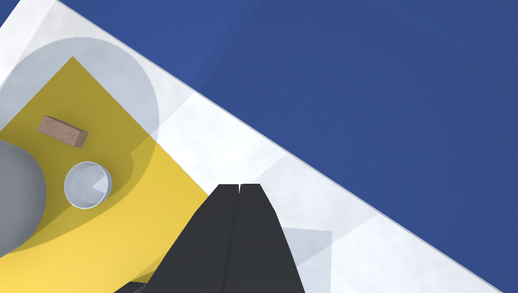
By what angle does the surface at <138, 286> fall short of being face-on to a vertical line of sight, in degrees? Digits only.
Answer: 90
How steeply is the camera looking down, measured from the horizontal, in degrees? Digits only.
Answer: 82
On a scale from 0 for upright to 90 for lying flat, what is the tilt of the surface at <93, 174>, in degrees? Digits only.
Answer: 90
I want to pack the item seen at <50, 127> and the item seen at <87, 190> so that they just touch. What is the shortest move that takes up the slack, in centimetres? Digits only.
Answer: 2
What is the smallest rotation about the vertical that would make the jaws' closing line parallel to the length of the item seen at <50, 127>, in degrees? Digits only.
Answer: 23
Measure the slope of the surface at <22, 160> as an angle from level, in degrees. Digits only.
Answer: 76
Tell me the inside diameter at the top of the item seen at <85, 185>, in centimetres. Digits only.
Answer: 5
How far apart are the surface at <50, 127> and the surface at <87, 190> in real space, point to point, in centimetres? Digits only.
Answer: 9
